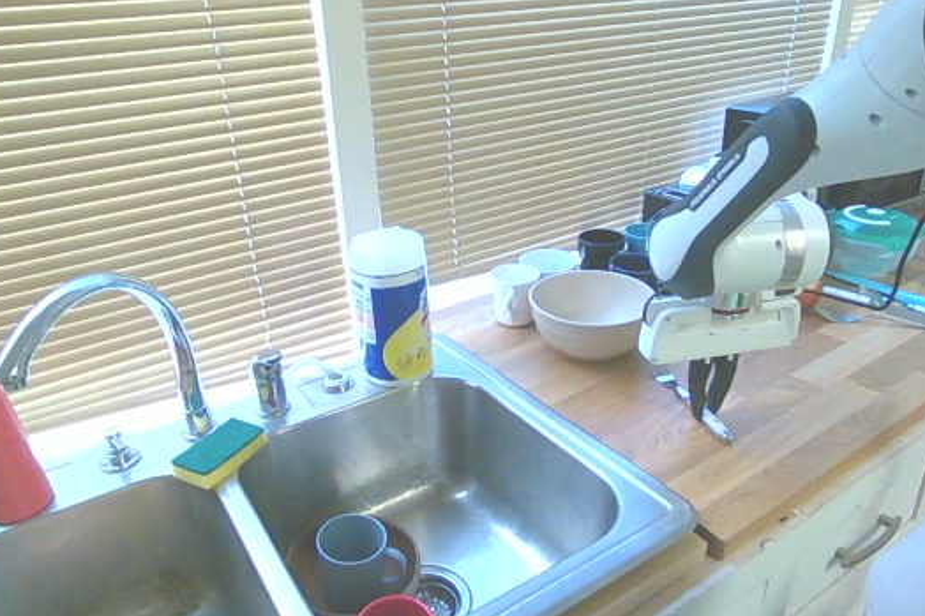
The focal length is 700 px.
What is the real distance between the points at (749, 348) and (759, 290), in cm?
18.4
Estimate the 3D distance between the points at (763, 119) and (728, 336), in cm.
35.7
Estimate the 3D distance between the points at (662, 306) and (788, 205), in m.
0.19
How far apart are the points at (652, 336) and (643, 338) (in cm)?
1.7
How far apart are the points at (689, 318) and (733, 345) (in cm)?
7.7
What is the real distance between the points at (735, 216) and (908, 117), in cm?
15.1
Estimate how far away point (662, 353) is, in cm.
83.7
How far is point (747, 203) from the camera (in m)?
0.59
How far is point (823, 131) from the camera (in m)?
0.52
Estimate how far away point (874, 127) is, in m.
0.50
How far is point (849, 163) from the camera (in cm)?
52.4
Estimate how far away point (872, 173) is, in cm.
53.1
